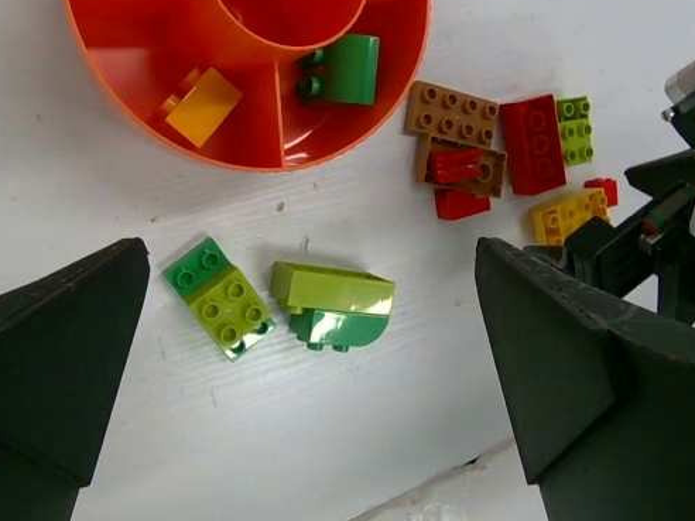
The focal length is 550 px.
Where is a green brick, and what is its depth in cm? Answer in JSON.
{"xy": [339, 331], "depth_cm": 30.5}
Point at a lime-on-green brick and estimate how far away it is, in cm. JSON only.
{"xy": [301, 287], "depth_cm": 29.4}
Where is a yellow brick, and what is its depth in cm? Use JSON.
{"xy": [214, 98], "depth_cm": 24.1}
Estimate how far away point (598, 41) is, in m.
0.42
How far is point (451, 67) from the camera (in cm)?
36.3
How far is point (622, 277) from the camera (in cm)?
26.0
